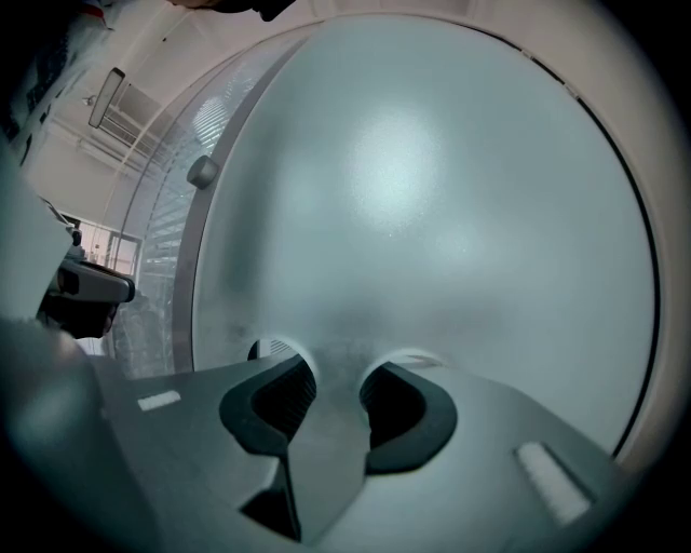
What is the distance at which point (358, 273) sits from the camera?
0.110 meters

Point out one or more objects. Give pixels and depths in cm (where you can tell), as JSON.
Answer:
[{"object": "frosted door", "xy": [432, 193], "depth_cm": 11.0}, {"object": "round knob", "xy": [200, 172]}]

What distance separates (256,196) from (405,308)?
0.482ft

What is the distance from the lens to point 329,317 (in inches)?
4.33

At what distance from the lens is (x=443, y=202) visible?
0.109 metres

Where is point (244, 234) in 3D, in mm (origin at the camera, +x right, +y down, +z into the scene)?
(-82, -30, 119)

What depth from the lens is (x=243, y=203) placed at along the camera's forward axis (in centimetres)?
12.1

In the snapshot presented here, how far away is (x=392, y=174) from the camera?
114 mm

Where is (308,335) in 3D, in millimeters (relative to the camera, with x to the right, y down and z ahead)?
(-26, 45, 110)

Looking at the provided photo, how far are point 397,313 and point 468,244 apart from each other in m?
0.076

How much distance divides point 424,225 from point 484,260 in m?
0.057

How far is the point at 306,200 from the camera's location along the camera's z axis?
0.117m

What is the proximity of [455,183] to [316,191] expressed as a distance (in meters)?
0.113

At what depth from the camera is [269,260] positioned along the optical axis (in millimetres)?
116

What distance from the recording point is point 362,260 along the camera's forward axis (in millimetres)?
111
